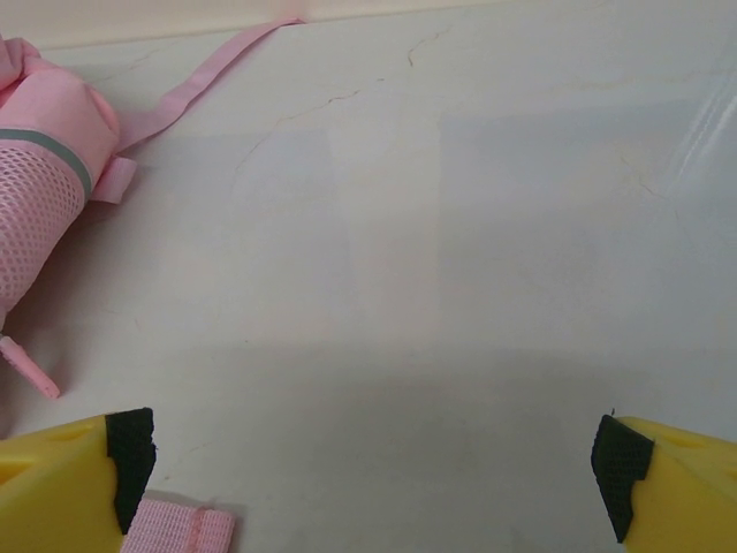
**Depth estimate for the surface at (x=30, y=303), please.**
Depth: 0.210 m.

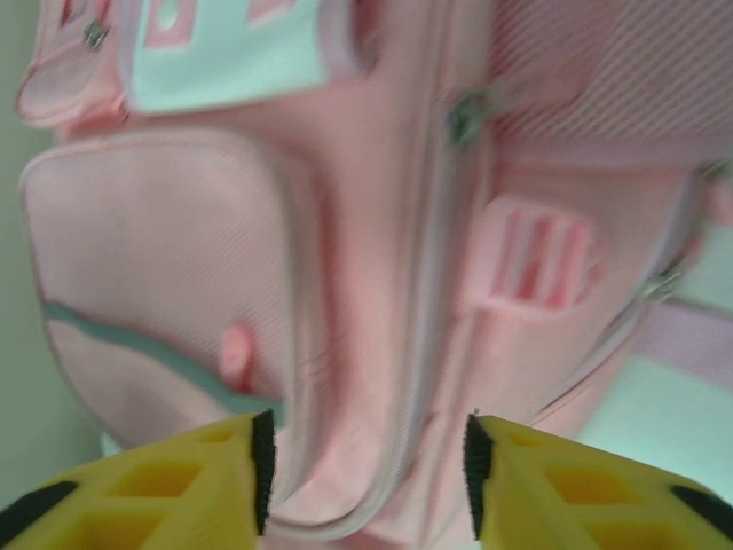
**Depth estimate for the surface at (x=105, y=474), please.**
Depth: 0.066 m.

